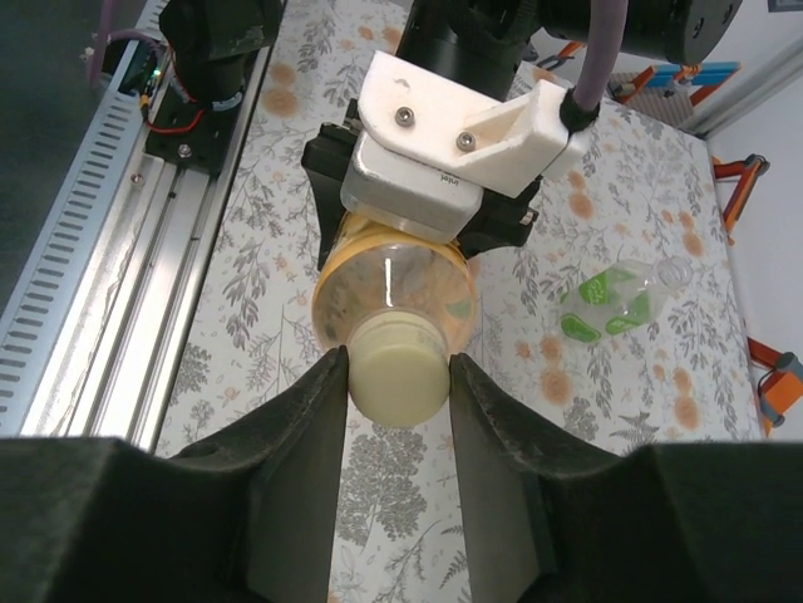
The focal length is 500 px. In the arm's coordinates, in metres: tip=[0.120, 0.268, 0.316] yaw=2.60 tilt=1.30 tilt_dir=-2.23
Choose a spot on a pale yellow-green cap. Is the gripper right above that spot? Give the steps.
Pale yellow-green cap: at (399, 367)
Spot straight below the gripper: (398, 363)
Gap right in the picture ≈ -0.002 m
Gap up in the picture ≈ -0.004 m
Picture right, in the arm's axes = (cos(yaw), sin(yaw)) = (cos(2.60), sin(2.60)) = (-0.857, 0.516)
Picture up, in the arm's axes = (-sin(yaw), cos(yaw)) = (-0.516, -0.857)
Move = gap right × picture right + gap up × picture up = -0.002 × (-0.857, 0.516) + (-0.004) × (-0.516, -0.857) = (0.004, 0.002) m
Goal = tip + move = (0.120, 0.268) + (0.004, 0.002) = (0.124, 0.270) m
Length of the move = √(0.004² + 0.002²) = 0.004 m
Lined up (within 0.02 m)? 0.004 < 0.02, so yes
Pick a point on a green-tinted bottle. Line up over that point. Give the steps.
Green-tinted bottle: at (617, 297)
Spot straight below the gripper: (398, 363)
Gap right in the picture ≈ 0.311 m
Gap up in the picture ≈ 0.153 m
Picture right, in the arm's axes = (cos(yaw), sin(yaw)) = (cos(2.60), sin(2.60)) = (-0.857, 0.516)
Picture up, in the arm's axes = (-sin(yaw), cos(yaw)) = (-0.516, -0.857)
Move = gap right × picture right + gap up × picture up = 0.311 × (-0.857, 0.516) + 0.153 × (-0.516, -0.857) = (-0.345, 0.029) m
Goal = tip + move = (0.120, 0.268) + (-0.345, 0.029) = (-0.225, 0.297) m
Length of the move = √((-0.345)² + 0.029²) = 0.346 m
Lined up before the move (within 0.02 m)? 0.346 ≥ 0.02, so no
